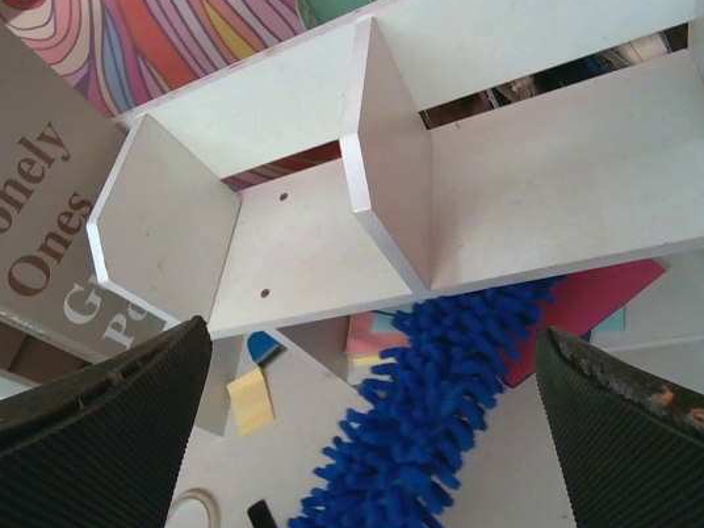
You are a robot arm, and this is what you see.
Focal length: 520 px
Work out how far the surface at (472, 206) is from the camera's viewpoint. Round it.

approximately 0.35 metres

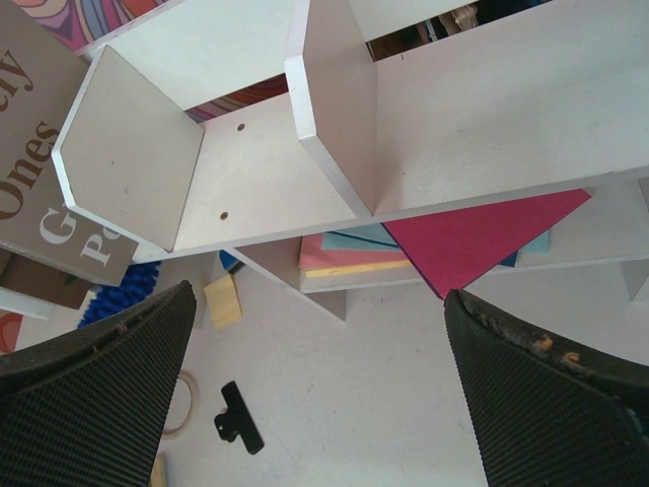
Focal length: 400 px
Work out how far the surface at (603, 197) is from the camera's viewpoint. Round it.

approximately 0.33 metres

